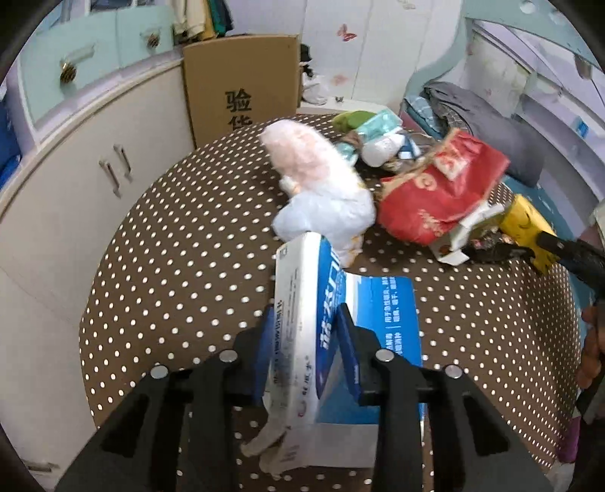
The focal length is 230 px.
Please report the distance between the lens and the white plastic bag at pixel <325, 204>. approximately 0.15 m
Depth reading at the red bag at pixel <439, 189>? approximately 0.14 m
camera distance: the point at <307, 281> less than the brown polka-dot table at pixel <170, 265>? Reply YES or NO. YES
